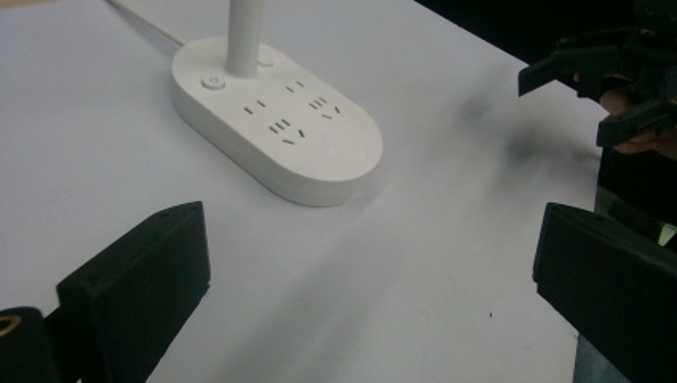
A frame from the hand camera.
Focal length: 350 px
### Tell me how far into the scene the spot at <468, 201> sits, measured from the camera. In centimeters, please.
29.2 centimeters

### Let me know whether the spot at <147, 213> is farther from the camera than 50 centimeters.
no

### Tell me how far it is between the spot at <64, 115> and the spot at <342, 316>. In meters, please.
0.229 meters

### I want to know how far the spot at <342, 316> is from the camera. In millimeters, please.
200 millimeters

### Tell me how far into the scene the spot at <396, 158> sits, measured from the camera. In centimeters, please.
30.1 centimeters

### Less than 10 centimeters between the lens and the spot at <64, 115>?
no

